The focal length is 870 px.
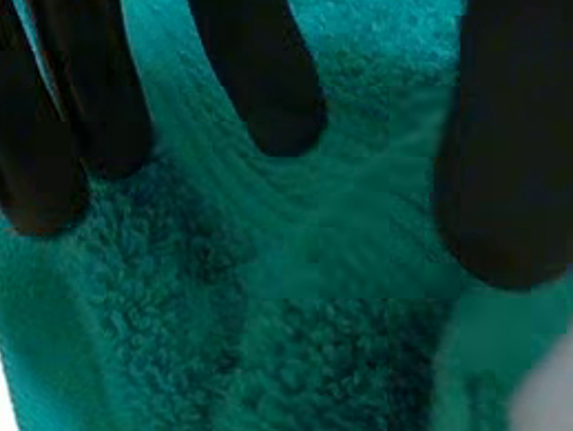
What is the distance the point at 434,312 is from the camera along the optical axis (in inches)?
5.56

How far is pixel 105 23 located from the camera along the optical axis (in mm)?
131

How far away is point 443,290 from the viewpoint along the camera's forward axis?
14.2 centimetres

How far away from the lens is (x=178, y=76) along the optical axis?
0.602 ft

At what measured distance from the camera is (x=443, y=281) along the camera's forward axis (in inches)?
5.59

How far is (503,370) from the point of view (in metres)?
0.138

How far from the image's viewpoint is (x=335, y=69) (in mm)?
179
